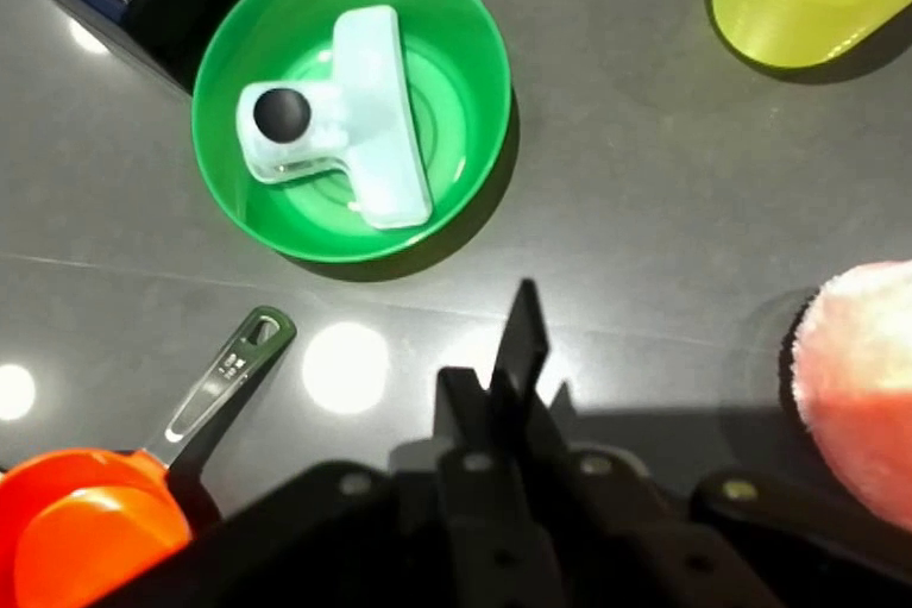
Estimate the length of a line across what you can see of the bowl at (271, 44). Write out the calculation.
Actual size ~ 12.2 cm
Edges: (193, 104), (509, 104)
Apparent size = 509 - 193 = 316 px
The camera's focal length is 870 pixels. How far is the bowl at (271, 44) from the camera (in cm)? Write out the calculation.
Depth = focal length * actual size / apparent size = 870 * 12.2 / 316 = 33.6 cm
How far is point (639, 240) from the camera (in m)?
0.339
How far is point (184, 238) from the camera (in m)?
0.388
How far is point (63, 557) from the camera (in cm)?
37.5
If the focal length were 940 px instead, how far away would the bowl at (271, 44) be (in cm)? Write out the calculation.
Depth = focal length * actual size / apparent size = 940 * 12.2 / 316 = 36.3 cm
